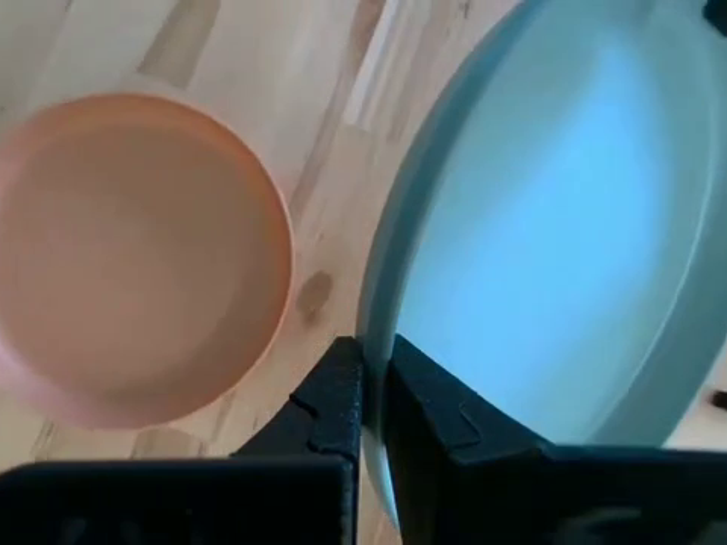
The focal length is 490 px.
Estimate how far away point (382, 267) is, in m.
0.092
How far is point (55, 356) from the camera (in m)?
0.277
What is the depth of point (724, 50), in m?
0.151
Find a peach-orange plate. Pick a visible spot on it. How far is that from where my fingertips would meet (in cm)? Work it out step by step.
Where the fingertips would meet: at (370, 357), depth ≈ 10.9 cm
Peach-orange plate: at (117, 259), depth ≈ 28.5 cm
Ahead = object depth - fingertip depth = 28.5 - 10.9 = 17.6 cm
Right of the fingertips ≈ -13.0 cm
Down from the fingertips ≈ -2.7 cm
Straight-line distance = sqrt(ahead^2 + right^2 + down^2) = sqrt(17.6^2 + (-13.0)^2 + (-2.7)^2) = 22.0 cm
